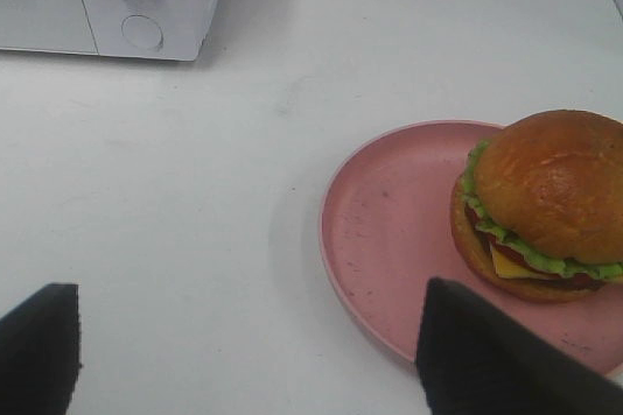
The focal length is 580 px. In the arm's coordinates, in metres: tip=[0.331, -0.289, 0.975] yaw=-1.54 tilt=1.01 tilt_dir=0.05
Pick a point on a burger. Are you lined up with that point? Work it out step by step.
Burger: at (547, 208)
Going straight down, the gripper lands: below the picture
Error right in the picture: about 0.161 m
Error up in the picture: about 0.126 m
Picture right, in the arm's axes = (cos(yaw), sin(yaw)) = (cos(-1.54), sin(-1.54)) = (0.031, -1.000)
Picture up, in the arm's axes = (-sin(yaw), cos(yaw)) = (1.000, 0.031)
Move = error right * picture right + error up * picture up = 0.161 * (0.031, -1.000) + 0.126 * (1.000, 0.031) = (0.131, -0.157) m
New position = tip + move = (0.331, -0.289) + (0.131, -0.157) = (0.462, -0.446) m
Distance to move = sqrt(0.131^2 + (-0.157)^2) = 0.204 m
Lined up (within 0.02 m)? 0.204 >= 0.02, so no
